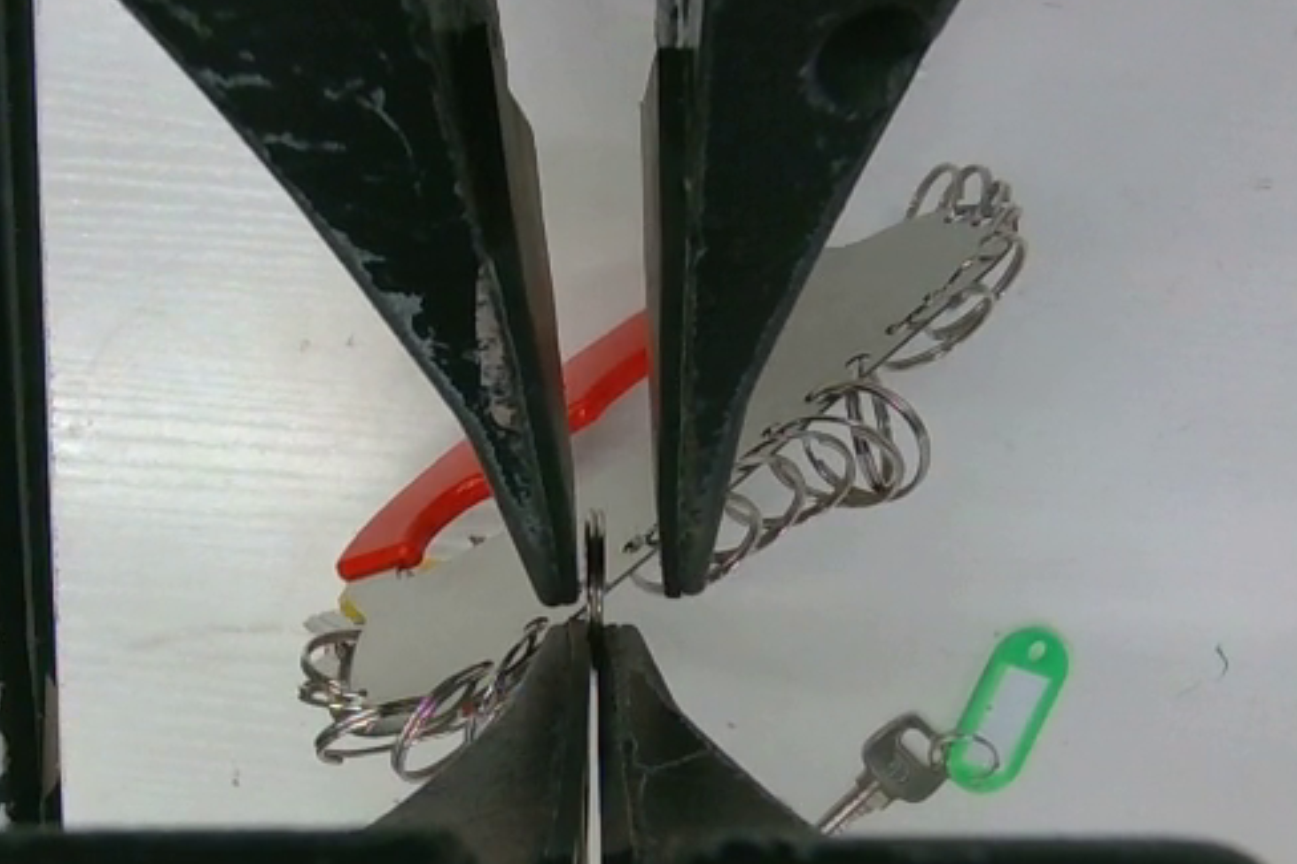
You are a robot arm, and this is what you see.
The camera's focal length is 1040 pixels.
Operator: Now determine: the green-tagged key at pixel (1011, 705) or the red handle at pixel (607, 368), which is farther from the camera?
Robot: green-tagged key
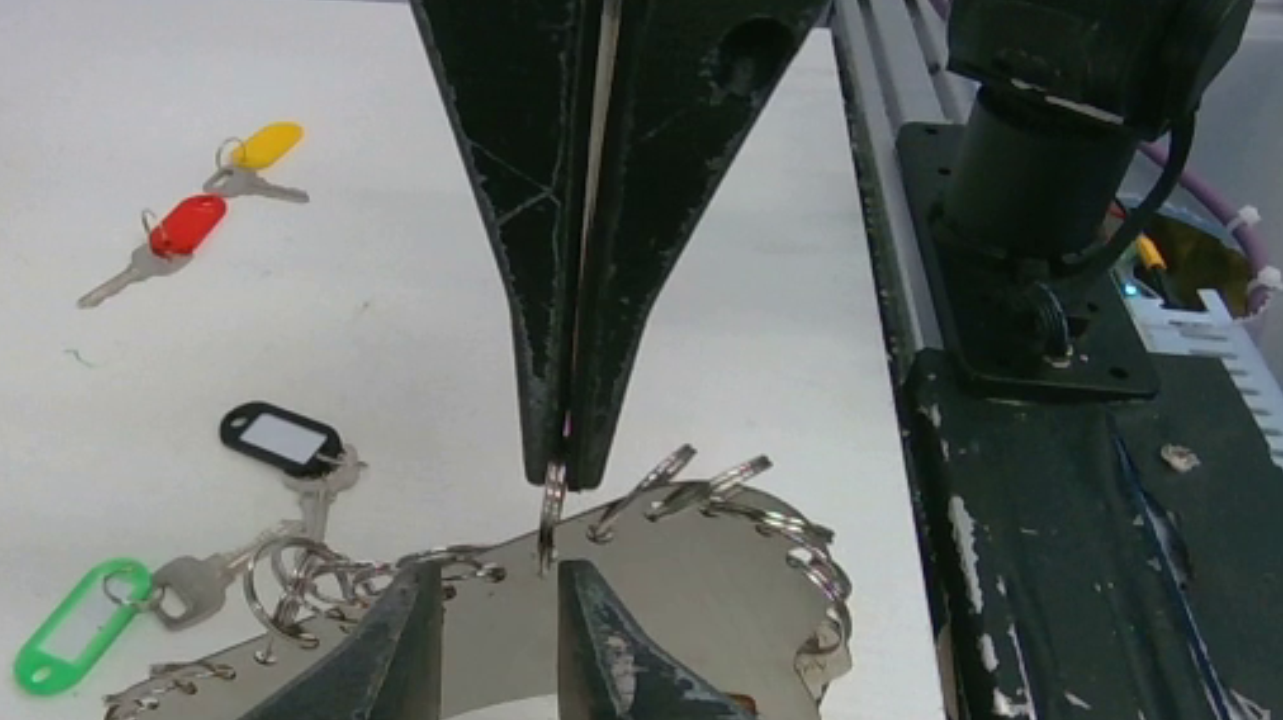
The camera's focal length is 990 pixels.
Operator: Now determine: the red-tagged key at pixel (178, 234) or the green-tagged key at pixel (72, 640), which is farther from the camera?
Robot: red-tagged key
